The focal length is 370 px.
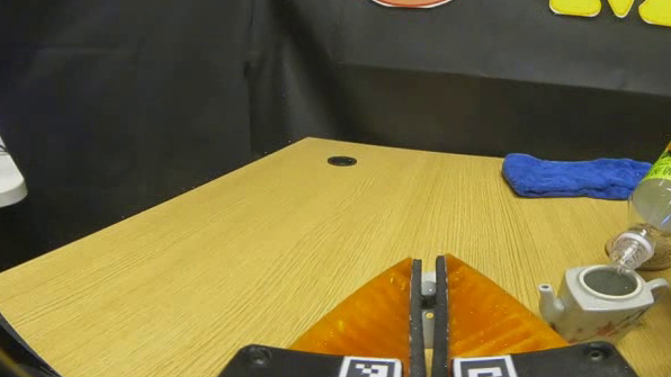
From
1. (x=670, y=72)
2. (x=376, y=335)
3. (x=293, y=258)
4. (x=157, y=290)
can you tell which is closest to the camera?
(x=376, y=335)

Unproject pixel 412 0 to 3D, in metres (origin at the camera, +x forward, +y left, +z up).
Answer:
(0.656, -0.152, 0.458)

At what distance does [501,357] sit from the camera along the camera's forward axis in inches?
2.90

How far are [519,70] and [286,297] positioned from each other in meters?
0.629

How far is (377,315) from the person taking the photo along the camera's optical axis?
11.1 cm

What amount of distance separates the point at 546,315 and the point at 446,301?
12.8 cm

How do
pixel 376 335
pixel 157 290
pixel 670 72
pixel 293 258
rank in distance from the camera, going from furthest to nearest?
pixel 670 72 → pixel 293 258 → pixel 157 290 → pixel 376 335

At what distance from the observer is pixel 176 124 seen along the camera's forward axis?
0.721 metres

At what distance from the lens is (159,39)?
2.043 feet

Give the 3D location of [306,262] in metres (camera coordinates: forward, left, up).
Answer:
(0.324, 0.029, -0.078)

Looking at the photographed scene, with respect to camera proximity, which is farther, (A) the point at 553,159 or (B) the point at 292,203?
(A) the point at 553,159

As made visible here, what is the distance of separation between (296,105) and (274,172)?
1.176ft

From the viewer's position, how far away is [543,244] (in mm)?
334

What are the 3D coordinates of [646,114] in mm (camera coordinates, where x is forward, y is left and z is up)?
(500, -617, 135)

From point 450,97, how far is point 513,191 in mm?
298

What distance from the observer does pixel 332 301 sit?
271mm

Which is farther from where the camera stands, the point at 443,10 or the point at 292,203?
the point at 443,10

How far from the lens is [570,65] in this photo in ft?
1.792

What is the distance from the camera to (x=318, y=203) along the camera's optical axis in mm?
458

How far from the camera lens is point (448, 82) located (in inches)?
26.31

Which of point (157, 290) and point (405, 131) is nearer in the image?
point (157, 290)

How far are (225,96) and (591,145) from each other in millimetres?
828

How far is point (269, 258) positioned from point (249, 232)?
0.058 m
